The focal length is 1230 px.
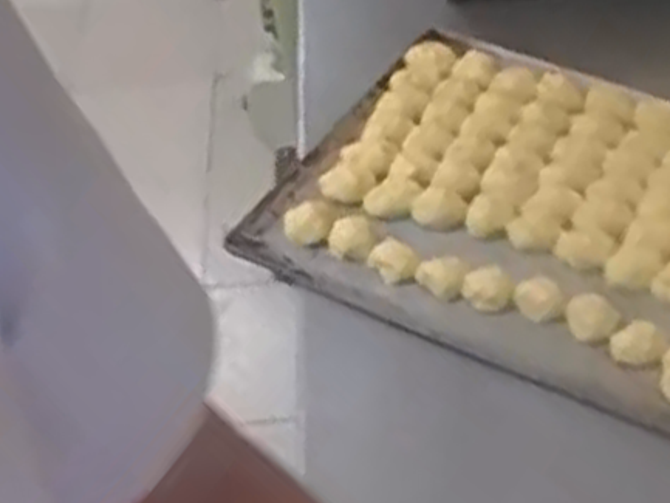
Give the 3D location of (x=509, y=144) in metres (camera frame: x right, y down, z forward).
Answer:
(0.149, -0.091, 1.035)

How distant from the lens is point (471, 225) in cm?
99.6

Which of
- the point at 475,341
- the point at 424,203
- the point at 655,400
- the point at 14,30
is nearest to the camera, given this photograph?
the point at 14,30

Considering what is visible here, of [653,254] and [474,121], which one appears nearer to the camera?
[653,254]

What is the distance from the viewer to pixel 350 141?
1.058m

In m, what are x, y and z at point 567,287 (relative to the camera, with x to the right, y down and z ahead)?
(0.177, 0.027, 0.926)

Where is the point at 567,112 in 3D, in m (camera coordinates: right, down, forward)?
(0.201, -0.121, 1.055)

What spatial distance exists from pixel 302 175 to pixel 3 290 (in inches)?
28.49

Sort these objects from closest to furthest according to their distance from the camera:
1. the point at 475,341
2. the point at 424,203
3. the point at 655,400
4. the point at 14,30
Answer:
the point at 14,30
the point at 655,400
the point at 475,341
the point at 424,203

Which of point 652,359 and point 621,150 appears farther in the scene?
point 621,150

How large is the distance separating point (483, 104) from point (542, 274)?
0.214m

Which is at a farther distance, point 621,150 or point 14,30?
point 621,150

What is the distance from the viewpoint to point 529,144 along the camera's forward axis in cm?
104.1

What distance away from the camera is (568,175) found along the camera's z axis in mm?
1018

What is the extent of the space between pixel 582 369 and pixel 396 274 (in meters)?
0.173

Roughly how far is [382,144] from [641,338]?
0.296 m

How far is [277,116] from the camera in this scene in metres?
1.856

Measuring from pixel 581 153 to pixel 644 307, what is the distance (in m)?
0.177

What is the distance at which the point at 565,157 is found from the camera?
1.036m

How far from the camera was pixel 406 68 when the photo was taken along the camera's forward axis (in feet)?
3.724

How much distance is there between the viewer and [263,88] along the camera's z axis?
1.871 meters

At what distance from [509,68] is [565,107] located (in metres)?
0.075

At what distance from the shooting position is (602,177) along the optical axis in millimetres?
996
